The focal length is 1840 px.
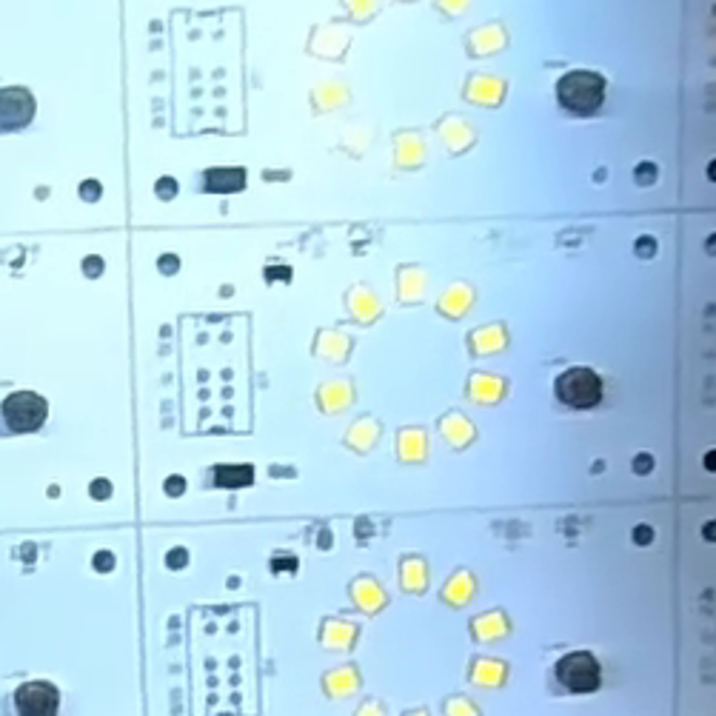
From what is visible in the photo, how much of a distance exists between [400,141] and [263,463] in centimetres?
3.8

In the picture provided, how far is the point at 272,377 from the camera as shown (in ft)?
0.649

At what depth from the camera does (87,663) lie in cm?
19.9

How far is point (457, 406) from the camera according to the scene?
201mm

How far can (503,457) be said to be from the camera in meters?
0.203

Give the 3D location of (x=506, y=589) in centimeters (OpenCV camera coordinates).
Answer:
(1.6, 2.6, 20.6)

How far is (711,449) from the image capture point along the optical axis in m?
0.207

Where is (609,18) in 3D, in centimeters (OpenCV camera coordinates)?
(2.7, -3.6, 19.8)

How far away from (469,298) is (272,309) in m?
0.021

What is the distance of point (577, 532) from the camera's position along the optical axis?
20.6 centimetres

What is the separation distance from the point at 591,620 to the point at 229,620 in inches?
1.60

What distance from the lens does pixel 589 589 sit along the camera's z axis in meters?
0.208

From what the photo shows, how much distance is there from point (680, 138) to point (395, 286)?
3.5 centimetres

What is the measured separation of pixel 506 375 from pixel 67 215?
0.051m

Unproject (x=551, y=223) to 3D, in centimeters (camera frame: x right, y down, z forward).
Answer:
(2.1, -1.4, 20.1)

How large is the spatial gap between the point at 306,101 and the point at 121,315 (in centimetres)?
3.0

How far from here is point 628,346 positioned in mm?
204

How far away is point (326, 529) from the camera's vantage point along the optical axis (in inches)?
7.93
